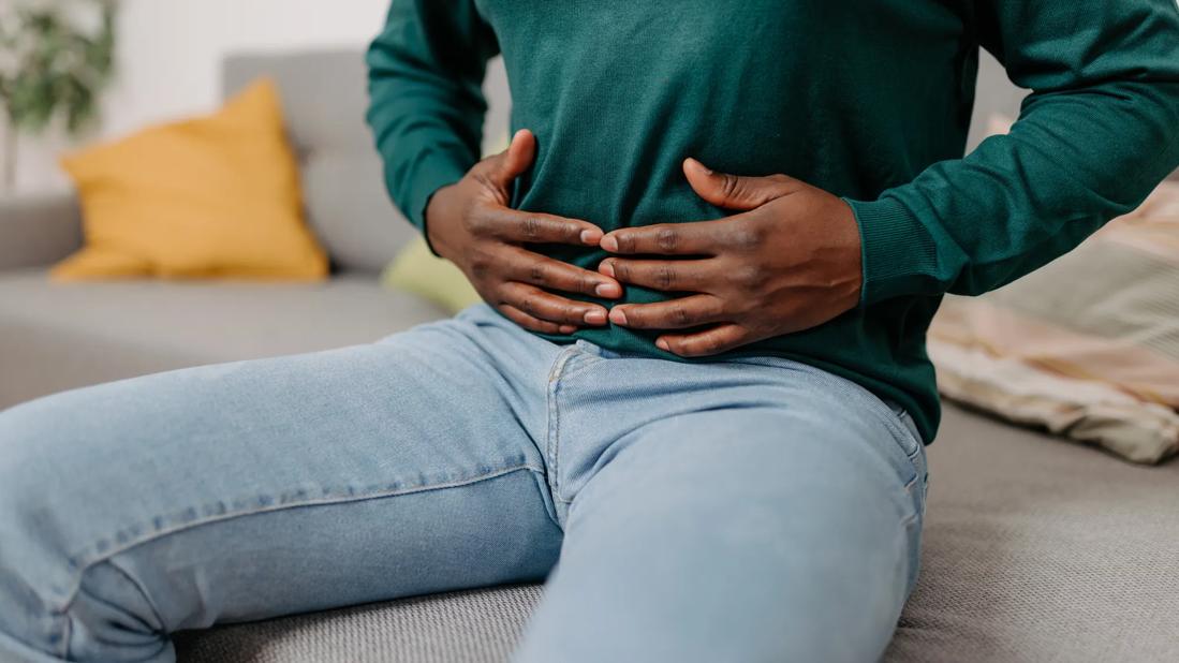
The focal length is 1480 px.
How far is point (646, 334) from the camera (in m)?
1.30
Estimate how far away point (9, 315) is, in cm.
225.3
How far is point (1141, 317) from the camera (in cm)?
170.5
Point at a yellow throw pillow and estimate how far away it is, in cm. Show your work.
Pixel: (195, 201)
Opposite edges: (85, 217), (297, 185)
Size in pixels = √((297 − 85)² + (217 − 185)²) = 214 px
True size ≈ 37.9 cm
Distance from the camera = focal length × true size ÷ size in pixels = 1480 × 37.9 ÷ 214 = 262.1 cm
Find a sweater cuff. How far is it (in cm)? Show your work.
Pixel: (893, 250)
Opposite edges: (881, 199), (904, 295)
Size in pixels = √((904 − 881)² + (295 − 199)²) = 99 px
True size ≈ 8.5 cm
Distance from the camera = focal length × true size ÷ size in pixels = 1480 × 8.5 ÷ 99 = 127.1 cm
